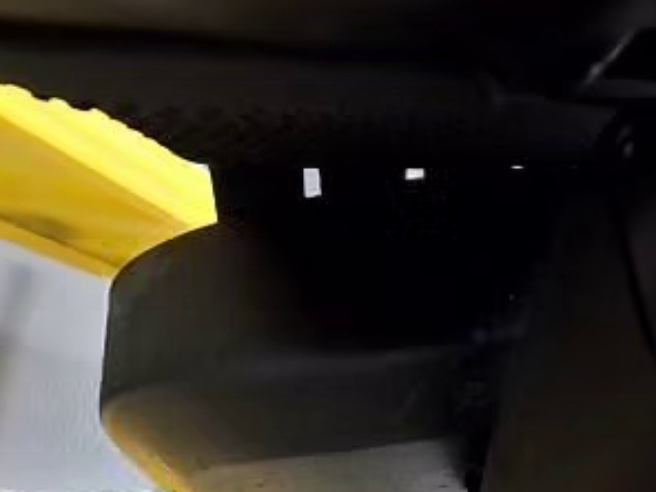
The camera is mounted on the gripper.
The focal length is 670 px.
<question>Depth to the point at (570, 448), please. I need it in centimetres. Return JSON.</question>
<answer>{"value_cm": 6.1}</answer>
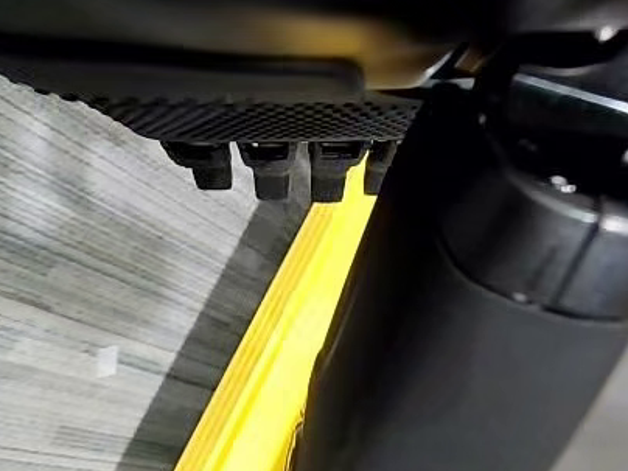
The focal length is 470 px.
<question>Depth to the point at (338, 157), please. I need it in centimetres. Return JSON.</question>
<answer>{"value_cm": 14.8}</answer>
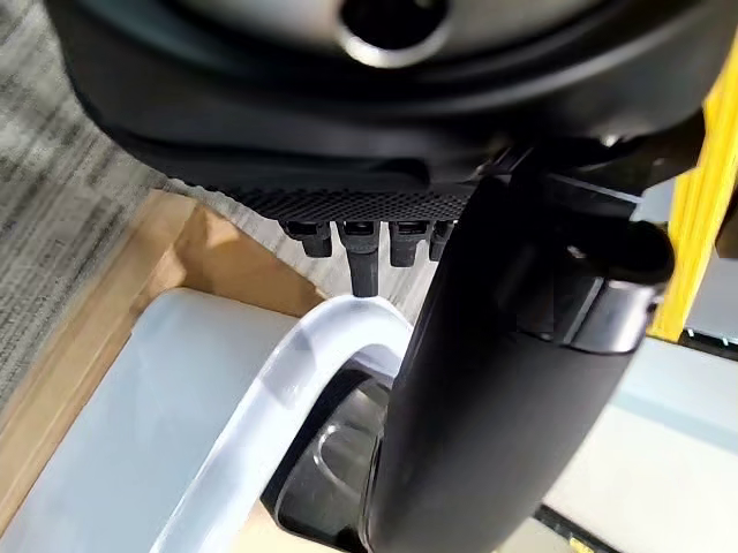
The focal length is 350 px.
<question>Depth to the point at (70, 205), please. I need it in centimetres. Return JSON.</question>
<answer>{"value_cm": 45.0}</answer>
